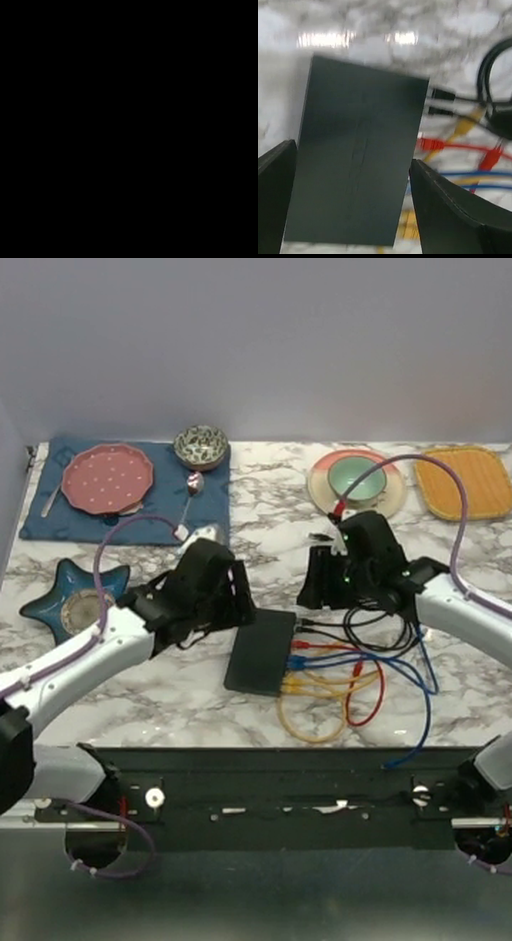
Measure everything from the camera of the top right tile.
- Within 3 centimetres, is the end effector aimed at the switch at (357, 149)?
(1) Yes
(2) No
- (2) No
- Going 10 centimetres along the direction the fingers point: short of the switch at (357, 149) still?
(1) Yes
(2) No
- (2) No
